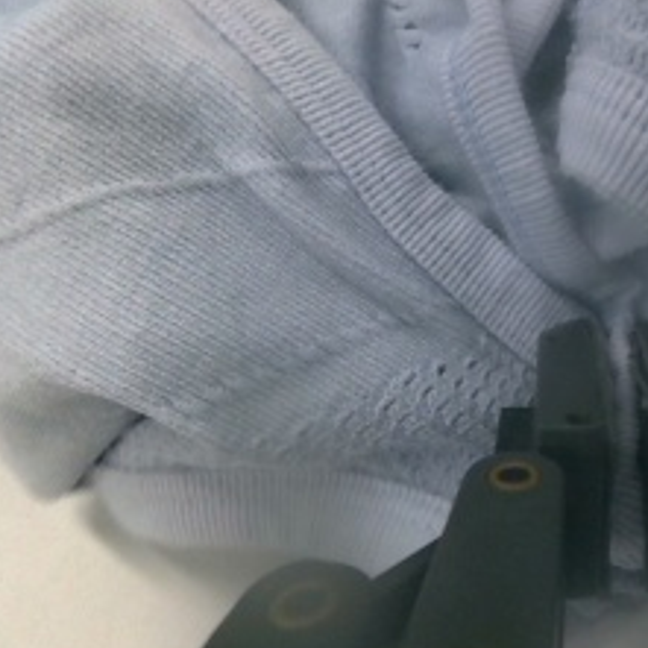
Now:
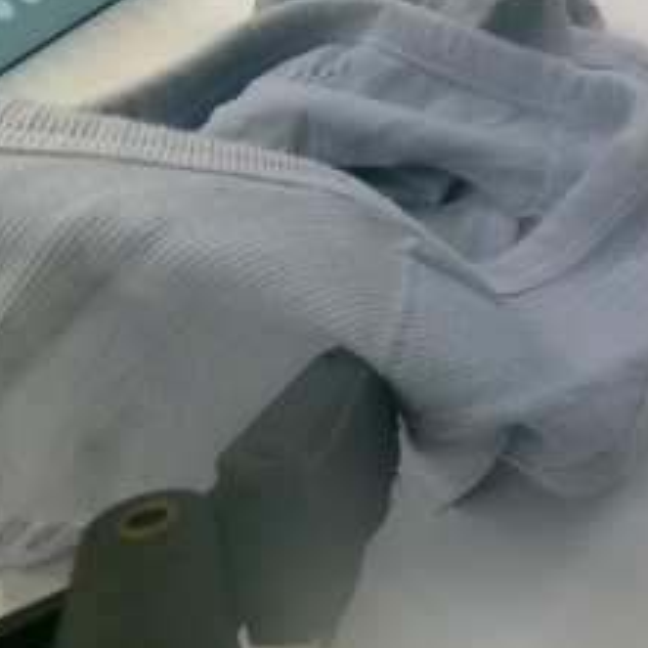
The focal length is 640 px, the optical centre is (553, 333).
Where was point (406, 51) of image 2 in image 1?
out of view
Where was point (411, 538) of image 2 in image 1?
hidden
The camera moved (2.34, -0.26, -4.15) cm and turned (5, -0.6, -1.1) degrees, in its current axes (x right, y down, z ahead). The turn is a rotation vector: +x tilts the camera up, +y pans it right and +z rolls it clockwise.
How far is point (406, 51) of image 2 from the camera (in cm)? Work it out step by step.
Same point in image 1: out of view, so can't triangulate
Estimated depth: about 16.9 cm
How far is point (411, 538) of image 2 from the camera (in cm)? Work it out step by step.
Same point in image 1: hidden, so can't triangulate
Estimated depth: about 15.1 cm
